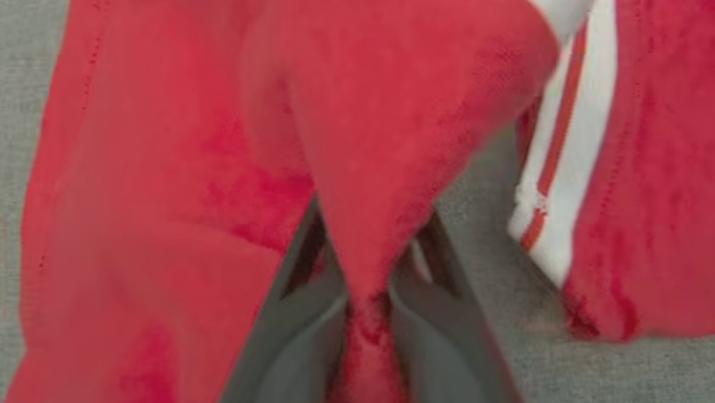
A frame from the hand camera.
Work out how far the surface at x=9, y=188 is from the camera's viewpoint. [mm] Somewhere near 223 mm.
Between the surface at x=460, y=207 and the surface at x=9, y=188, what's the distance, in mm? Estimated: 154 mm.
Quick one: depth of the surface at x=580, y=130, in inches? 6.5 in.
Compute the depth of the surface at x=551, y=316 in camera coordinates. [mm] Somewhere near 184 mm.
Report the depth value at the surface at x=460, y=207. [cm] Its depth is about 19.3 cm.
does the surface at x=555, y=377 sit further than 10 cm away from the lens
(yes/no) yes
